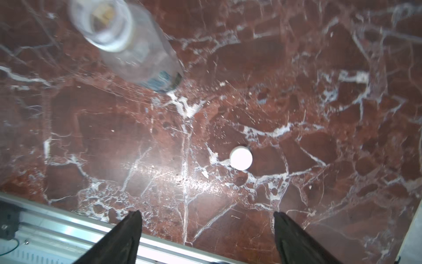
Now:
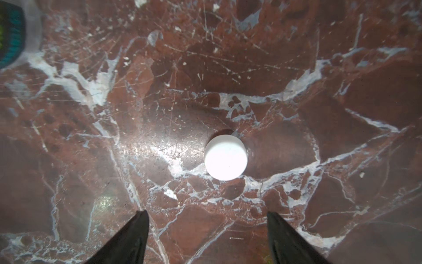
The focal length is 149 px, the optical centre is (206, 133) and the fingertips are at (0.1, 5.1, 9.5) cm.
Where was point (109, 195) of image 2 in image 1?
[170, 166]
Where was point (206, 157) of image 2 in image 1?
[231, 156]
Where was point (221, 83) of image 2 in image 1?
[246, 122]
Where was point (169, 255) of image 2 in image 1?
[189, 221]
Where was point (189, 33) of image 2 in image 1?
[237, 99]
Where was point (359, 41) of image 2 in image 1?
[305, 119]
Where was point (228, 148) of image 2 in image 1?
[244, 151]
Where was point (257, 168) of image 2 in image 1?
[256, 169]
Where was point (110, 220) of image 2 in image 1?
[163, 184]
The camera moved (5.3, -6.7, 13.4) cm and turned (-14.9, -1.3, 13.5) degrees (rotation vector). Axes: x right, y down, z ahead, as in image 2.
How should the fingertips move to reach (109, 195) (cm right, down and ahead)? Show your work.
Same point in image 1: (170, 166)
Lens distortion: small
Corrected for the turn = (170, 166) rotated by (14.9, 1.3, -13.5) degrees = (178, 134)
Disparity in x = 178 − 109 = 69 px
Pixels from centre = 178 − 206 = -28 px
Depth = (focal length × move right − pixels from centre × move ahead) ÷ disparity = (149 × 5.3 − (-28) × 13.4) ÷ 69 = (789.7 − (-375.2)) ÷ 69 = 1164.9 ÷ 69 = 16.9 cm
Right of the camera ≈ -11.1 cm
Down from the camera ≈ 6.6 cm
Offset = (right, down, depth) − fingertips = (-11.1, 6.6, 16.9) − (0.1, 5.1, 9.5) = (-11.2, 1.5, 7.4) cm
Between the fingers? no
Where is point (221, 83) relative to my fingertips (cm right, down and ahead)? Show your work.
Same point in image 1: (246, 122)
Lens distortion: small
Corrected for the turn = (246, 122) rotated by (14.9, 1.3, -13.5) degrees = (244, 71)
Disparity in x = 244 − 221 = 23 px
Pixels from centre = 244 − 206 = 38 px
Depth = (focal length × move right − pixels from centre × move ahead) ÷ disparity = (149 × 5.3 − 38 × 13.4) ÷ 23 = (789.7 − 509.2) ÷ 23 = 280.5 ÷ 23 = 12.2 cm
Right of the camera ≈ 1.3 cm
Down from the camera ≈ -3.8 cm
Offset = (right, down, depth) − fingertips = (1.3, -3.8, 12.2) − (0.1, 5.1, 9.5) = (1.2, -8.9, 2.7) cm
Between the fingers? no
